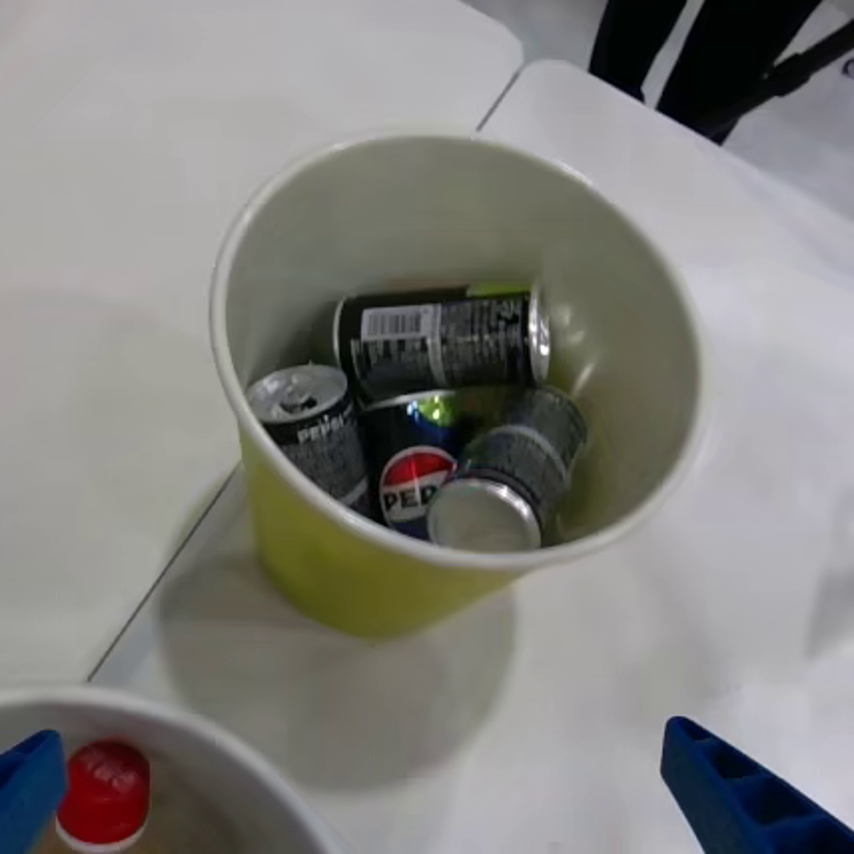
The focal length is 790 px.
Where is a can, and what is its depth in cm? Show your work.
Position in the image: (505, 473)
Edge pixels: (464, 452), (564, 498)
Apparent size = sqrt((564 - 464)^2 + (498 - 452)^2) = 110 px
Actual size ≈ 5.2 cm
Distance from the camera = focal length * actual size / apparent size = 790 * 5.2 / 110 = 37.3 cm
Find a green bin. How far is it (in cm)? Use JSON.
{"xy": [324, 563], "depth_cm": 35.5}
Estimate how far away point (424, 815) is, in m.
0.46
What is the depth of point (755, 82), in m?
1.42
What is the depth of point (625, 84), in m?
1.70
